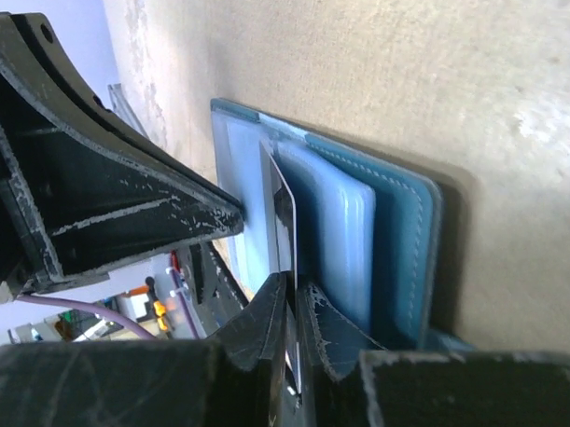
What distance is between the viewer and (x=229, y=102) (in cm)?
19.4

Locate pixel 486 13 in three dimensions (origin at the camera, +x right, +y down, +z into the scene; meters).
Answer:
(0.036, -0.035, 0.070)

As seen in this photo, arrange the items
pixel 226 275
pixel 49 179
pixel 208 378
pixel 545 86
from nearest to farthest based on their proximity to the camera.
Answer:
pixel 208 378 → pixel 545 86 → pixel 49 179 → pixel 226 275

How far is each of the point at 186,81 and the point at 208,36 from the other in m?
0.062

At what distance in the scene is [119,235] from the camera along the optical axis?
18.1 centimetres

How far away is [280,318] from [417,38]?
0.071 m

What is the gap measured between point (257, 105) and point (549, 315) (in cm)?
13.0

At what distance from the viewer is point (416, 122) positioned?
92mm

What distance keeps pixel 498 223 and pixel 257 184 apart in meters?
0.105

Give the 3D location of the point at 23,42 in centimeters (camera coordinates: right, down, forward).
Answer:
(-9.3, -6.1, 14.6)

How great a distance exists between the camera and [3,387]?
0.031 m

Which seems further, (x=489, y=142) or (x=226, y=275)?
(x=226, y=275)

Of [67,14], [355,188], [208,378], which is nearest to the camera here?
[208,378]

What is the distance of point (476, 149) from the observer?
0.261 feet

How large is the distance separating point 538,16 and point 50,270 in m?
0.181

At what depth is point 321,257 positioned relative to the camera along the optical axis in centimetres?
12.5

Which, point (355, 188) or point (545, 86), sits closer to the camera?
point (545, 86)

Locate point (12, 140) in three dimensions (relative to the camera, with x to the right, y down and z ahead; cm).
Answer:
(-9.6, -2.6, 14.4)

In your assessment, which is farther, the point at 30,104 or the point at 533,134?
the point at 30,104

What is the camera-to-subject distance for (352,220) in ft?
0.335

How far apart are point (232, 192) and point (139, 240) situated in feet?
0.163

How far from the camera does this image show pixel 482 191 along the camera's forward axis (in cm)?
8.1

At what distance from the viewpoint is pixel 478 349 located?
0.310 feet
